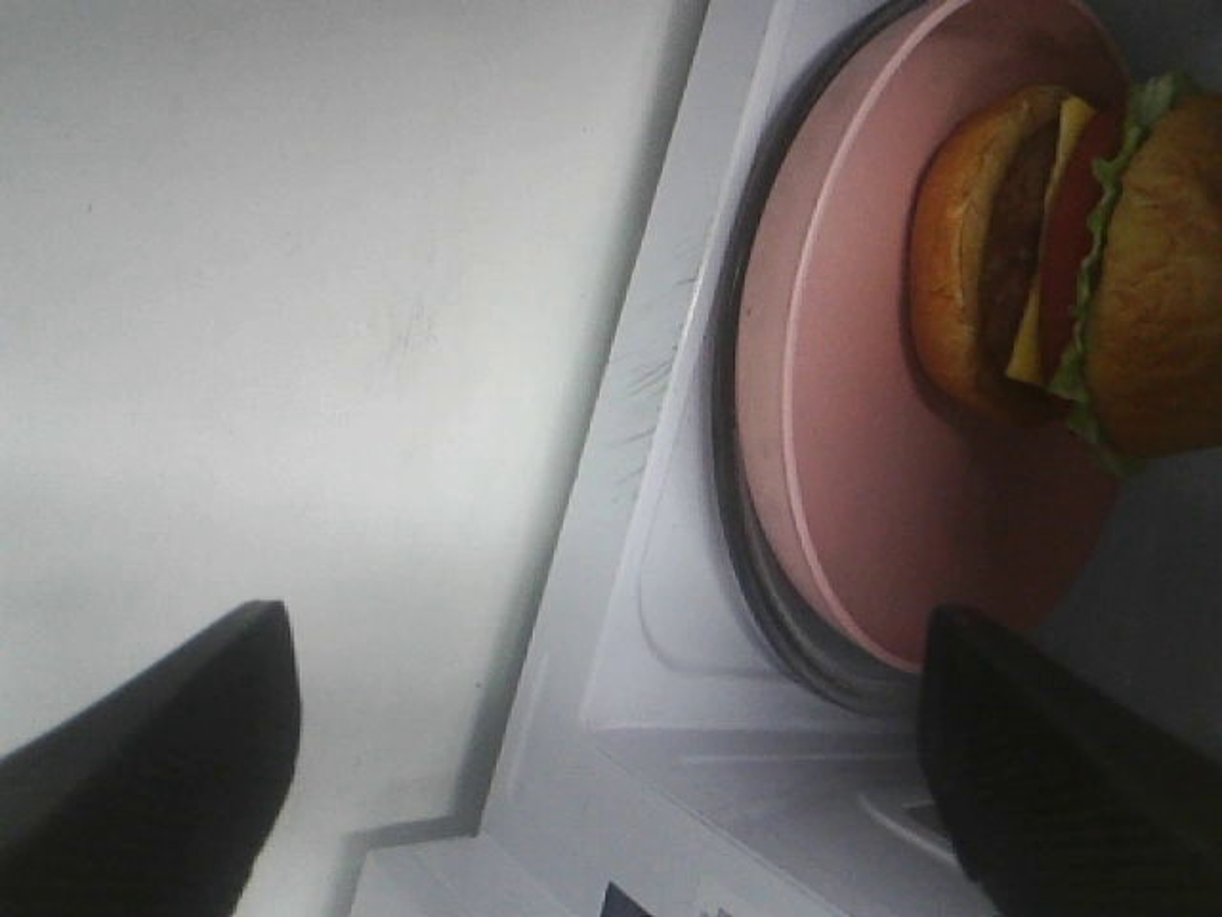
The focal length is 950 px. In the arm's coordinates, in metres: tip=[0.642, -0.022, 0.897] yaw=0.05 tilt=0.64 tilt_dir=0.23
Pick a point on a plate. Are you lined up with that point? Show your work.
Plate: at (860, 440)
Spot straight below the gripper: (249, 425)
Gap right in the picture ≈ 0.169 m
Gap up in the picture ≈ -0.018 m
Picture right, in the arm's axes = (cos(yaw), sin(yaw)) = (cos(0.05), sin(0.05)) = (0.999, 0.050)
Picture up, in the arm's axes = (-sin(yaw), cos(yaw)) = (-0.050, 0.999)
Move = gap right × picture right + gap up × picture up = 0.169 × (0.999, 0.050) + (-0.018) × (-0.050, 0.999) = (0.170, -0.010) m
New position = tip + move = (0.642, -0.022) + (0.170, -0.010) = (0.812, -0.032) m
Distance to move = √(0.170² + (-0.010)²) = 0.170 m
Lined up (within 0.02 m)? 0.170 ≥ 0.02, so no
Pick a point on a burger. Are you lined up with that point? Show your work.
Burger: at (1070, 268)
Spot straight below the gripper: (249, 425)
Gap right in the picture ≈ 0.184 m
Gap up in the picture ≈ 0.038 m
Picture right, in the arm's axes = (cos(yaw), sin(yaw)) = (cos(0.05), sin(0.05)) = (0.999, 0.050)
Picture up, in the arm's axes = (-sin(yaw), cos(yaw)) = (-0.050, 0.999)
Move = gap right × picture right + gap up × picture up = 0.184 × (0.999, 0.050) + 0.038 × (-0.050, 0.999) = (0.182, 0.047) m
New position = tip + move = (0.642, -0.022) + (0.182, 0.047) = (0.824, 0.025) m
Distance to move = √(0.182² + 0.047²) = 0.188 m
Lined up (within 0.02 m)? 0.188 ≥ 0.02, so no
